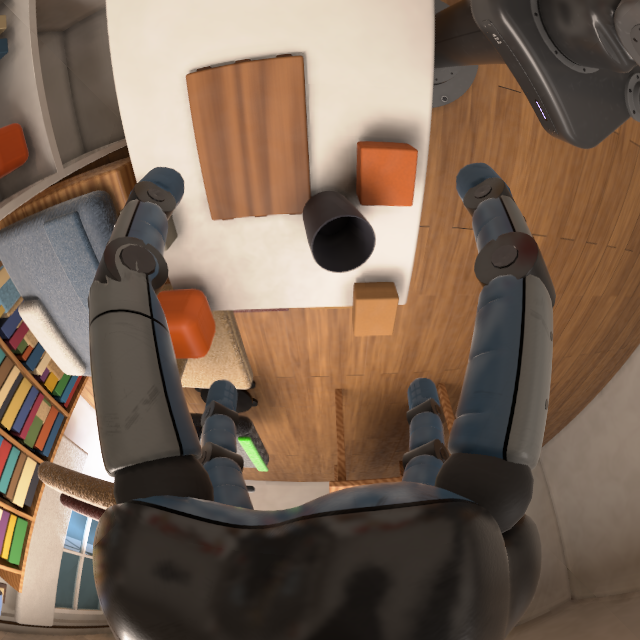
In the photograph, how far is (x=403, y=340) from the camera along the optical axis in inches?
70.69

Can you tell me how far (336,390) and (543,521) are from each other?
162.66 inches

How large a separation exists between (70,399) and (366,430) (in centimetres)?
261.2

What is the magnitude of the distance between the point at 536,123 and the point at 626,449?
365.0 centimetres

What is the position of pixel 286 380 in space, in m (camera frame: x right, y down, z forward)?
(-0.235, 0.425, 2.073)

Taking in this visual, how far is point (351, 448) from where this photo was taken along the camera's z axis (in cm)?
294.1

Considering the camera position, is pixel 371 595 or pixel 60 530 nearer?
pixel 371 595

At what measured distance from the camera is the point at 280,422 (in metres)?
2.52

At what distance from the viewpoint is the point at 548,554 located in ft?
8.09

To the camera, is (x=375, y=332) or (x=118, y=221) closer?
(x=118, y=221)

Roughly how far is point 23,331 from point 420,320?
8.568 ft

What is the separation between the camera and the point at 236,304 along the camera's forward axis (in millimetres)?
679

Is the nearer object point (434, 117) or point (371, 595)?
point (371, 595)

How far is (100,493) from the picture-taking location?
0.40 metres

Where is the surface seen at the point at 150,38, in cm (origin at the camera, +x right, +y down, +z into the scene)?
(-27.8, -46.2, 27.9)

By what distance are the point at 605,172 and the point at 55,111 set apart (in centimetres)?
259.8

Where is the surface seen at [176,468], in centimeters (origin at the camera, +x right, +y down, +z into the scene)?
(-2.4, 2.5, 4.2)

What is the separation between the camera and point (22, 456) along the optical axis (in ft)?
3.75

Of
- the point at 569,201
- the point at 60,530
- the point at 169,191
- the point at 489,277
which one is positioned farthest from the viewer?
the point at 60,530

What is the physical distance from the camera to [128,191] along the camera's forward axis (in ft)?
2.89

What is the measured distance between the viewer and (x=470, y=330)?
1.74m

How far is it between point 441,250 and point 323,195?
1070mm

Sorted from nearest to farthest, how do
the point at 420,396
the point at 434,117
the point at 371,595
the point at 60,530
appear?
the point at 371,595, the point at 420,396, the point at 434,117, the point at 60,530
